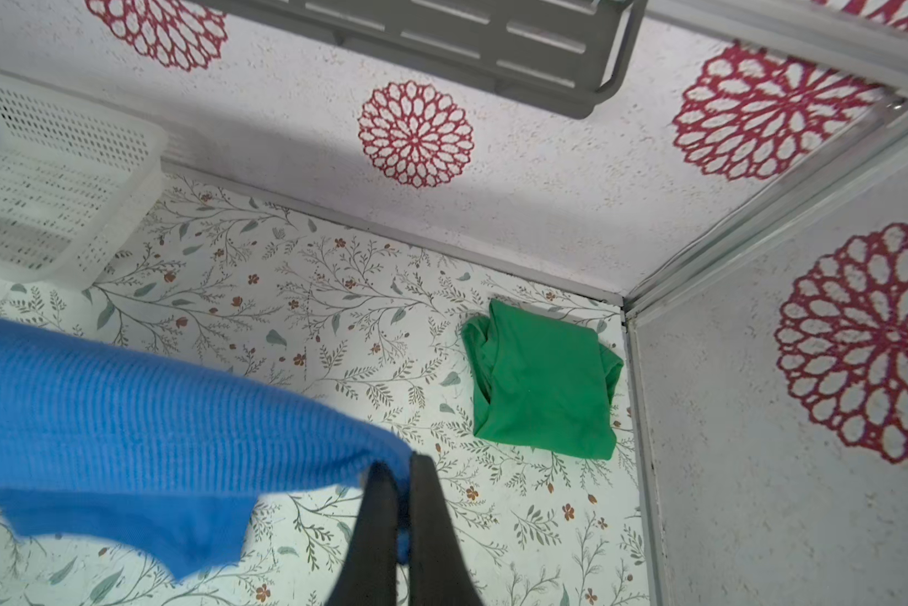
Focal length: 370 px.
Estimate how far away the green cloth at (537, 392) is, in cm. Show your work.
Real span ≈ 17.5 cm
Edge pixels: (527, 445), (551, 318)
Span in the image = √((551 − 527)² + (445 − 318)²) = 129 px
Depth = focal length × real span ÷ span in the image = 370 × 17.5 ÷ 129 = 50.2 cm
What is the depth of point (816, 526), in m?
0.363
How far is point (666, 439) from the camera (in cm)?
56.0
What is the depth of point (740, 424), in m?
0.459
